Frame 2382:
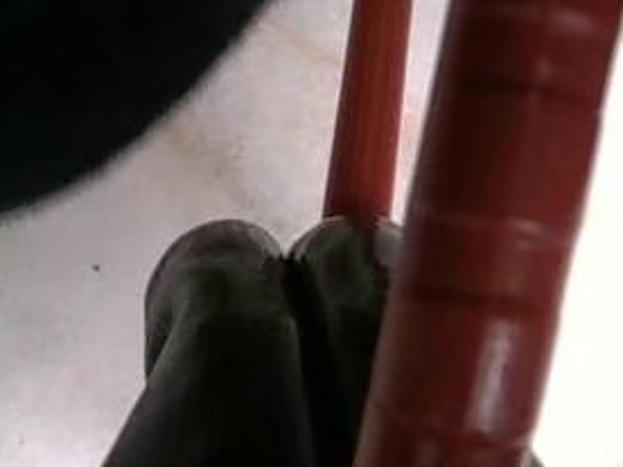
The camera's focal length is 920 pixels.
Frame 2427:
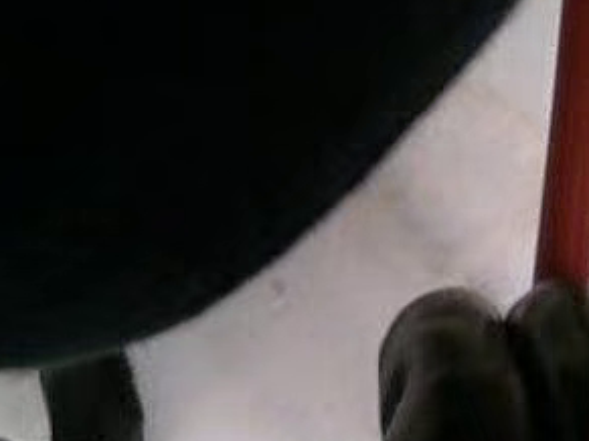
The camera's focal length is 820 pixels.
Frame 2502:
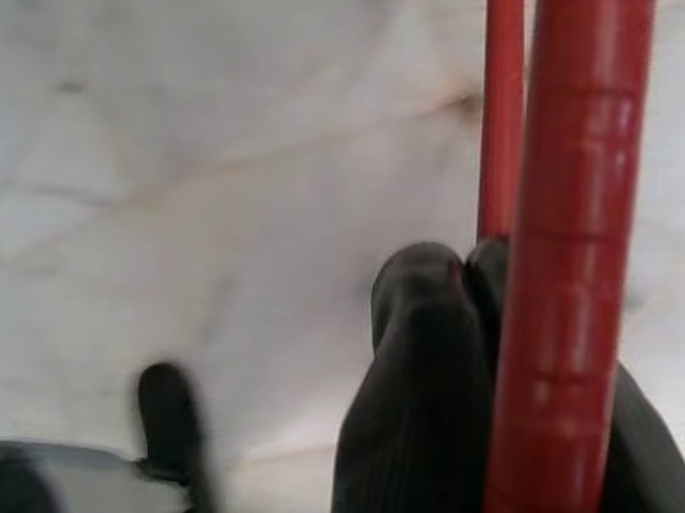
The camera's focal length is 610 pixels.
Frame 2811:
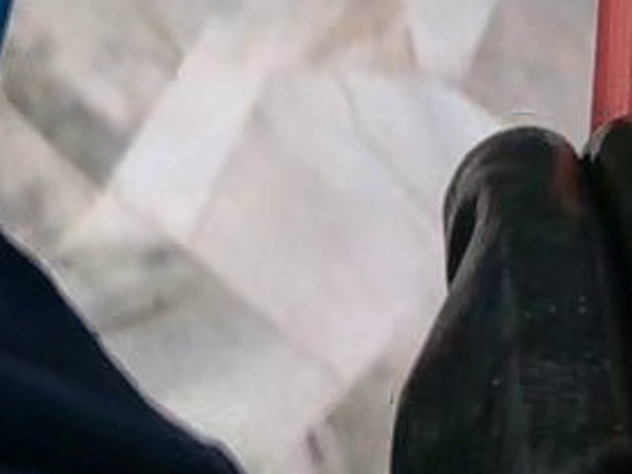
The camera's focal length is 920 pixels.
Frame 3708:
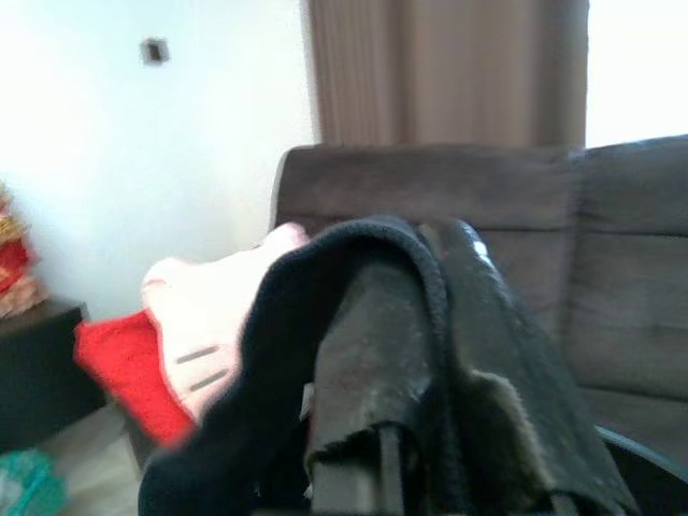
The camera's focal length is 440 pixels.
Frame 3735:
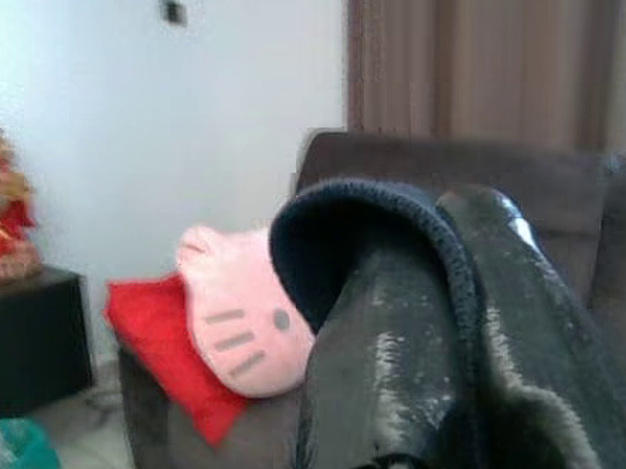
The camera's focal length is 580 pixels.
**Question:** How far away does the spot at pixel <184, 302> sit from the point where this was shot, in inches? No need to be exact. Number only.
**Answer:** 46

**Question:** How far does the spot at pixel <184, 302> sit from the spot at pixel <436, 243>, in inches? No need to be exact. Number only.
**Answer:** 45

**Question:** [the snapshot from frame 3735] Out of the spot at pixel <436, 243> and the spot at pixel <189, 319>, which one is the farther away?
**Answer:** spot at pixel <189, 319>

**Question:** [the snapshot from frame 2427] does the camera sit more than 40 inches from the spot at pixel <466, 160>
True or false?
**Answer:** False

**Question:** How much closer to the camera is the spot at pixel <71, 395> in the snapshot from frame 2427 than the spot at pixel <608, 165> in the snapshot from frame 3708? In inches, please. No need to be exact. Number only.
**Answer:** 12

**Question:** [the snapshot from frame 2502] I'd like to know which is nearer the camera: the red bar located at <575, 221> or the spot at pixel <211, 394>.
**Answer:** red bar located at <575, 221>

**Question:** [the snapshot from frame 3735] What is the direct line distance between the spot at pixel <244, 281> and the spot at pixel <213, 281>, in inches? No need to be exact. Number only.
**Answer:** 2

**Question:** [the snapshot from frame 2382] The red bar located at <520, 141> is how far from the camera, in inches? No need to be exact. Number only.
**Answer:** 2

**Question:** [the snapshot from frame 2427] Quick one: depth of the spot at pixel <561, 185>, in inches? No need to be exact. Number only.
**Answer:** 4

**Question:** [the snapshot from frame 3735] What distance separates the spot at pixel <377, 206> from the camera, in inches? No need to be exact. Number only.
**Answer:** 3

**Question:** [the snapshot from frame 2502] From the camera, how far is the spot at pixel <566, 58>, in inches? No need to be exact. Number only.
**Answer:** 2

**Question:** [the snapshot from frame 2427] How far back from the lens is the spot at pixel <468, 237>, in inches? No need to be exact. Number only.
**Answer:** 22

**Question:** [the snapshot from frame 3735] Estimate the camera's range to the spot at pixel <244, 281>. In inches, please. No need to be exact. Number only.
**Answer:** 42

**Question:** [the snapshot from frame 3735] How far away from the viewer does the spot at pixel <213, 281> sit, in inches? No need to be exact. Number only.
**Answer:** 42

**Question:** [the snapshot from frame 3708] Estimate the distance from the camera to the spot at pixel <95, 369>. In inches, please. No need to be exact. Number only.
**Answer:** 33

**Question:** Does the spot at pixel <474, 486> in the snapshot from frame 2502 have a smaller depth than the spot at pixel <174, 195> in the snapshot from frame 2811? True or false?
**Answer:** True

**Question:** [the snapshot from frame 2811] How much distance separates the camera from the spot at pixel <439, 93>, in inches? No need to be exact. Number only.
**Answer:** 38

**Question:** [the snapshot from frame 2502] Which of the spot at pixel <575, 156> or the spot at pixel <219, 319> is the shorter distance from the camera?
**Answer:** spot at pixel <575, 156>

